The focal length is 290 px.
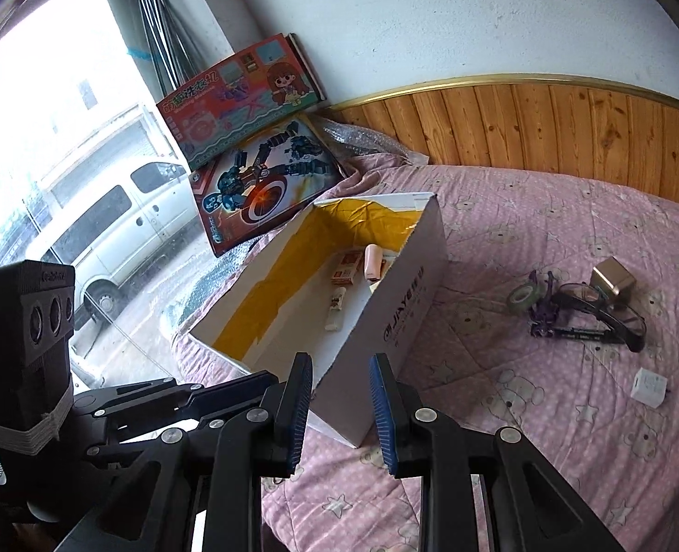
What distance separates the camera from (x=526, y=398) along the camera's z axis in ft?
0.736

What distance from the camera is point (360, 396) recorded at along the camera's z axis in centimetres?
24.5

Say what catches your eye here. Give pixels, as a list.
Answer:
- white cube (649, 387)

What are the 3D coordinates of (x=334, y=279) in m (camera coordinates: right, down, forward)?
(-0.008, 0.006, 0.471)

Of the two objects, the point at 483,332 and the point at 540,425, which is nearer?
the point at 540,425

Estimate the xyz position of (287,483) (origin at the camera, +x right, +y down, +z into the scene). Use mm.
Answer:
(-57, 223, 249)

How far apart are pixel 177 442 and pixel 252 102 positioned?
927 millimetres

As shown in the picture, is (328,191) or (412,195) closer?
(412,195)

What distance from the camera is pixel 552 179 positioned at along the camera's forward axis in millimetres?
465

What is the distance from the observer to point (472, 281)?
372mm

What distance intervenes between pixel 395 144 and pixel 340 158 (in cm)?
16.8

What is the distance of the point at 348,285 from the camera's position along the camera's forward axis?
46.0cm

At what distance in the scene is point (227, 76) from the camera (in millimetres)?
679

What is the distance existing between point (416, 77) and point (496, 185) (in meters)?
0.333

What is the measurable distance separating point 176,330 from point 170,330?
0.167 ft

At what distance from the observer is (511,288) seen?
1.094ft

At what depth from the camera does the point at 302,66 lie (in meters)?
0.727

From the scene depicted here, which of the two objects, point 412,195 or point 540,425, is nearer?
point 540,425
